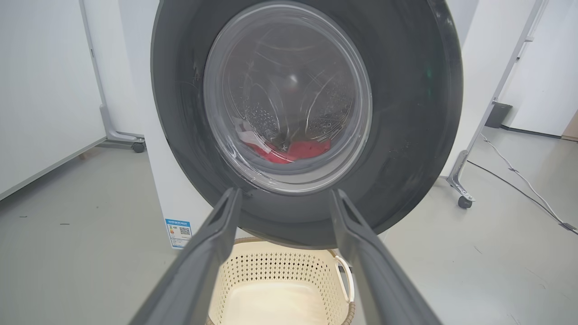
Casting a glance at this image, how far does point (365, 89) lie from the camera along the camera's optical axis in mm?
400

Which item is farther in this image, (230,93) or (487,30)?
(487,30)

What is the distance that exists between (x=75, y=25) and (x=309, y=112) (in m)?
1.137

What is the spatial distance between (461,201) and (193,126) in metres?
1.223

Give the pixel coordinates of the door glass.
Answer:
(285, 178)

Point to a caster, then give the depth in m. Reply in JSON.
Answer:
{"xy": [137, 146], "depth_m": 1.180}

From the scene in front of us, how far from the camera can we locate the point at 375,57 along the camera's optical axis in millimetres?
356

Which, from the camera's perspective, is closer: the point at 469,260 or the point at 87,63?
the point at 469,260

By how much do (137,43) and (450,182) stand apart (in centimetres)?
138.3

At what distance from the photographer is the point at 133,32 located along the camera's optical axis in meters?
0.377

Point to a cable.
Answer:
(525,180)

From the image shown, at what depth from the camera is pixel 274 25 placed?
0.386m

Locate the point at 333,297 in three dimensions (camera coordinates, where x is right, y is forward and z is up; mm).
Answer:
(98, 500, -282)

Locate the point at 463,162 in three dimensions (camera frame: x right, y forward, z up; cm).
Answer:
(88.1, 110.8, 6.1)

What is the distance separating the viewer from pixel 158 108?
16.08 inches

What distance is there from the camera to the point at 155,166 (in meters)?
0.505

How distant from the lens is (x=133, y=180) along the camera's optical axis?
962mm

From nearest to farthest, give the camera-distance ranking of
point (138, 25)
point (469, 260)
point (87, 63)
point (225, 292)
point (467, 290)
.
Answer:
1. point (138, 25)
2. point (225, 292)
3. point (467, 290)
4. point (469, 260)
5. point (87, 63)

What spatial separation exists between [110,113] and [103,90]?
12.5cm

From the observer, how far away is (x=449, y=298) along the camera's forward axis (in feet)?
2.033
